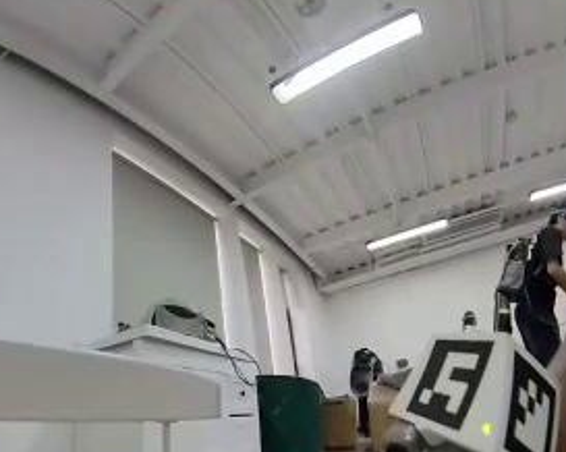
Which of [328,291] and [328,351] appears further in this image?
[328,291]

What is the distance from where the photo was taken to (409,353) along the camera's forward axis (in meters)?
5.07

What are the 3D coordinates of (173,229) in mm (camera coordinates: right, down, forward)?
(-934, -4, 2712)

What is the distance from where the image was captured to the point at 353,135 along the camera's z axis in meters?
3.48

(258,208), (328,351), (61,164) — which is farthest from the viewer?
(328,351)

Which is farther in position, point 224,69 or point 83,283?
point 224,69

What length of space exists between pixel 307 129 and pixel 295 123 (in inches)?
6.64

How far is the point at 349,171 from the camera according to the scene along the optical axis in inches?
163.60

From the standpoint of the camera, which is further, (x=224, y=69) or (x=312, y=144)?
(x=312, y=144)

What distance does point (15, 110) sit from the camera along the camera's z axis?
60.55 inches

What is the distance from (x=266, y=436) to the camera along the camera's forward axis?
187.1 cm

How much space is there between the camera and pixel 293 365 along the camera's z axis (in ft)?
13.59

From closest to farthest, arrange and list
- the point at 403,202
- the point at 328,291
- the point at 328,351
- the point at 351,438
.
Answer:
the point at 351,438
the point at 403,202
the point at 328,351
the point at 328,291

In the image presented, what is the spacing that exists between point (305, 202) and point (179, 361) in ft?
11.31

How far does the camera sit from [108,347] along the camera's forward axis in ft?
3.64

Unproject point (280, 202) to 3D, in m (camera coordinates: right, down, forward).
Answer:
(-0.025, -0.305, 4.371)

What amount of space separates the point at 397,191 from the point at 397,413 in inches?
187.99

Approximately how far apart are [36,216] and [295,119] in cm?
257.4

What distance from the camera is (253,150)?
11.481 feet

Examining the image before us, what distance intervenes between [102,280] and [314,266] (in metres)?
4.32

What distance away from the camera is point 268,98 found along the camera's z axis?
9.965ft

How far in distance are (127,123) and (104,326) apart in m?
1.93

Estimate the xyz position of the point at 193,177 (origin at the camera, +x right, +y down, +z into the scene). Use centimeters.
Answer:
(-88.6, -53.6, 333.4)
